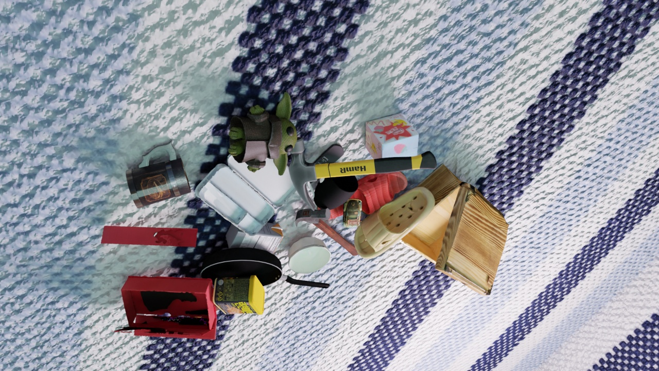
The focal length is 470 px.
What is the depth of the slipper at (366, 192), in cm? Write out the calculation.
Opposite edges: (330, 219), (401, 172)
Actual size across the view ≈ 22.0 cm
Size in the image = sqrt((401 - 330)^2 + (219 - 172)^2) = 85 px
Distance = focal length * actual size / size in the image = 470 * 22.0 / 85 = 121.6 cm
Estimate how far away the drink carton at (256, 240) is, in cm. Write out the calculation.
Opposite edges: (226, 234), (282, 239)
Actual size across the view ≈ 14.1 cm
Size in the image = sqrt((282 - 226)^2 + (239 - 234)^2) = 56 px
Distance = focal length * actual size / size in the image = 470 * 14.1 / 56 = 118.3 cm
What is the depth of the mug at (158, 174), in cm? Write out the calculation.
Opposite edges: (127, 183), (183, 166)
Actual size across the view ≈ 11.8 cm
Size in the image = sqrt((183 - 127)^2 + (183 - 166)^2) = 59 px
Distance = focal length * actual size / size in the image = 470 * 11.8 / 59 = 94.0 cm
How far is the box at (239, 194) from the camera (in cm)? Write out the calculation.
Opposite edges: (272, 159), (222, 216)
Actual size across the view ≈ 17.0 cm
Size in the image = sqrt((272 - 222)^2 + (216 - 159)^2) = 76 px
Distance = focal length * actual size / size in the image = 470 * 17.0 / 76 = 105.1 cm
